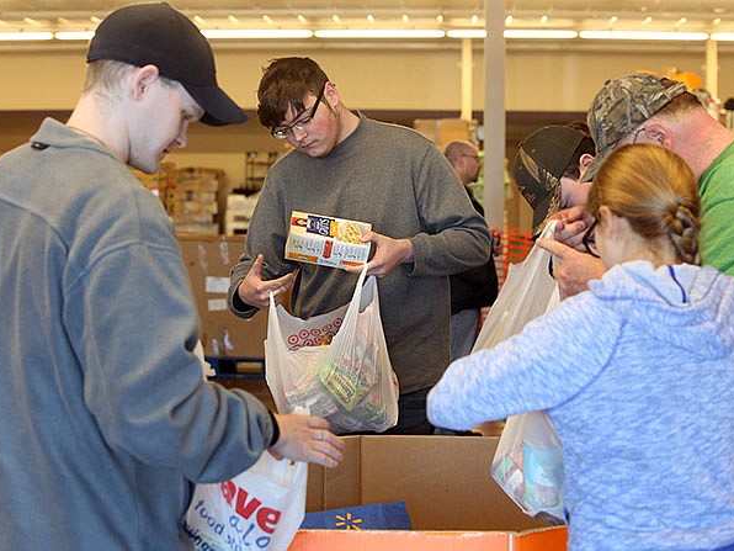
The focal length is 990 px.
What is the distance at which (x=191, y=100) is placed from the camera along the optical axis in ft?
4.98

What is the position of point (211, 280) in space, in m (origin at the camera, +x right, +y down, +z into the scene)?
(-1.15, 0.04, 7.33)

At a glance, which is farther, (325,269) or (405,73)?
(405,73)

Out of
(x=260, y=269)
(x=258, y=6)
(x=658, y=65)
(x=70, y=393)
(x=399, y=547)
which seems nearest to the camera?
(x=70, y=393)

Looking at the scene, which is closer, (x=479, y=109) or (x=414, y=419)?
(x=414, y=419)

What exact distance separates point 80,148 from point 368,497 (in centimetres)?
126

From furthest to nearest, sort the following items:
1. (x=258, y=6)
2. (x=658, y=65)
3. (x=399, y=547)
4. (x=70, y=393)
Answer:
(x=658, y=65) > (x=258, y=6) > (x=399, y=547) > (x=70, y=393)

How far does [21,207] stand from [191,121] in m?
0.32

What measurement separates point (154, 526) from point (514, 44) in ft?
32.6

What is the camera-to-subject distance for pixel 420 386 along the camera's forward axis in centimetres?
260

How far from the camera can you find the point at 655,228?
1529 mm

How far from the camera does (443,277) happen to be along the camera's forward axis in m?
2.69

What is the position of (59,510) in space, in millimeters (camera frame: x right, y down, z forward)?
(-432, 331, 1392)

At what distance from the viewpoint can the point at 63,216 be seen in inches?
53.7

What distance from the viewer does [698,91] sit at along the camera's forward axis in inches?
271

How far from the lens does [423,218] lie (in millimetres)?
2590

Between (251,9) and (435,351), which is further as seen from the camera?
(251,9)

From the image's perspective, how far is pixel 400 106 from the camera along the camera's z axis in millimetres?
11032

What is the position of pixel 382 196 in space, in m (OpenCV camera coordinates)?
(0.04, -0.20, 2.56)

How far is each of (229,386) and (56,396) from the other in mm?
6363

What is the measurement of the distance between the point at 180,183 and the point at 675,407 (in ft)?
35.8

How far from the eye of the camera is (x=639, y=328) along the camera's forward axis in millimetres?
1424

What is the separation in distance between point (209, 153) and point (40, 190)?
12012 millimetres
